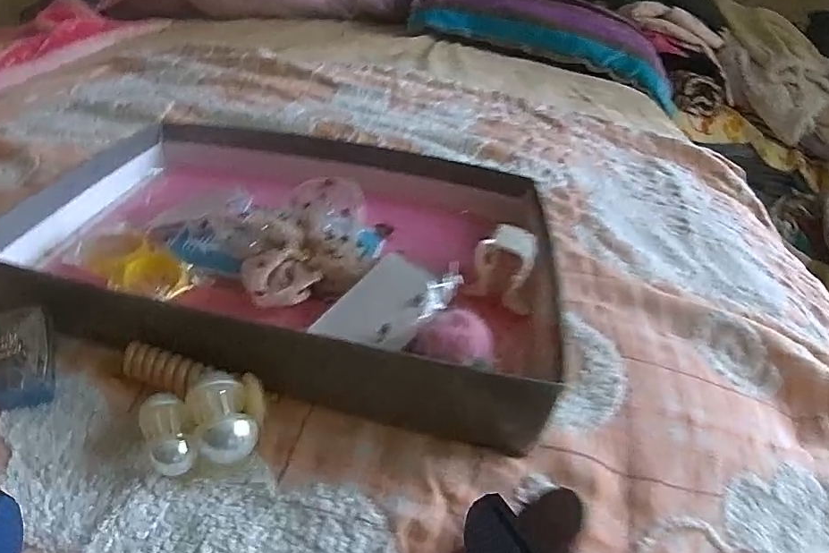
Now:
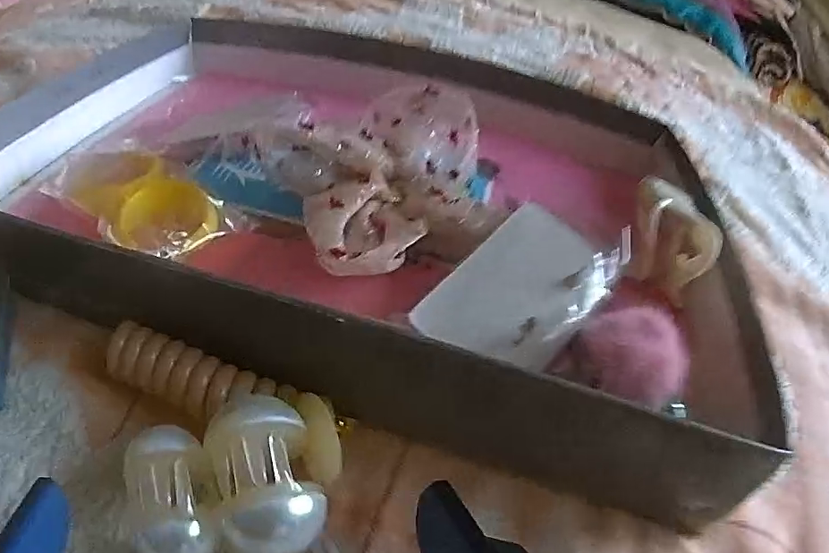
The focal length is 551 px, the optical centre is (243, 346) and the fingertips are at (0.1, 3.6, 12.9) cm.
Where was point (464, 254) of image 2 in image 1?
[346, 290]
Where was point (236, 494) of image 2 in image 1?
[204, 422]
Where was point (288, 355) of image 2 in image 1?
[235, 355]
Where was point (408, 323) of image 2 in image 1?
[307, 332]
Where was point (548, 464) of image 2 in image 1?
[405, 415]
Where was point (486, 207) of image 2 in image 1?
[373, 256]
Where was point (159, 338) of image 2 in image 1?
[154, 350]
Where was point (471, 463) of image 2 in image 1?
[353, 416]
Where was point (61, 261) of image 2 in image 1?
[85, 304]
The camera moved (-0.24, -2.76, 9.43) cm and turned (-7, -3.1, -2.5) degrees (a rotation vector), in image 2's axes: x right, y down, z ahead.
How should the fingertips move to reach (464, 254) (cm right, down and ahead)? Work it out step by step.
In image 1: (346, 290)
Lens distortion: too large to triangulate
Depth by eye ≈ 16.6 cm
Right of the camera ≈ 7.2 cm
Down from the camera ≈ -3.0 cm
Offset = (right, down, depth) - fingertips = (7.2, -3.0, 16.6) - (0.1, 3.6, 12.9) = (7.1, -6.6, 3.7) cm
Between the fingers? no
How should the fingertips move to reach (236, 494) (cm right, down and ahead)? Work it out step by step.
In image 1: (204, 422)
Lens distortion: small
Without the rotation = (204, 422) rotated by (7, 3.1, 2.5) degrees = (232, 353)
Parallax in y = 353 - 494 = -141 px
Pixels from centre = 353 - 346 = 7 px
Depth = (focal length · move down - pixels from centre · move ahead) / parallax = (551 · (-2.76) - 7 · 9.43) / (-141) = (-1520.76 - 66.01) / (-141) = -1586.77 / (-141) = 11.3 cm
Right of the camera = (x - centre x) · depth / focal length = (236 - 243) · 11.3 / 551 = -0.1 cm
Down from the camera = (y - centre y) · depth / focal length = (494 - 346) · 11.3 / 551 = 3.0 cm
Offset = (right, down, depth) - fingertips = (-0.1, 3.0, 11.3) - (0.1, 3.6, 12.9) = (-0.2, -0.6, -1.6) cm
Between the fingers? yes
